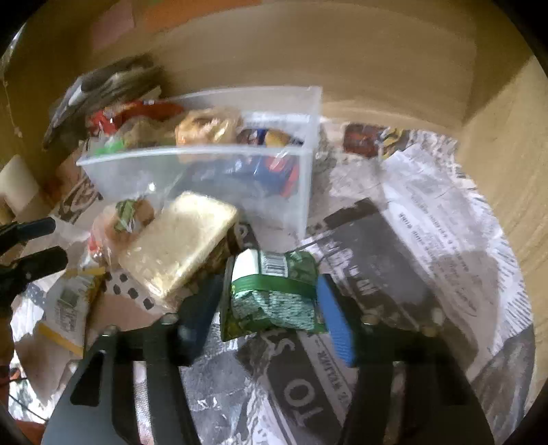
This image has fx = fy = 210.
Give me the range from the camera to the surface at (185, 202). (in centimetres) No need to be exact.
14 cm
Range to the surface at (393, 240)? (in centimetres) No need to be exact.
15 cm
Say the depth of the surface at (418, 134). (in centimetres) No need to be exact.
24 cm
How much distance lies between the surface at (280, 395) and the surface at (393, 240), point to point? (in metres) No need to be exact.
0.14 m
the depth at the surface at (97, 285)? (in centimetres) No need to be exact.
13 cm
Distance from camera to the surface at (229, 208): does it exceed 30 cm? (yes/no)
No
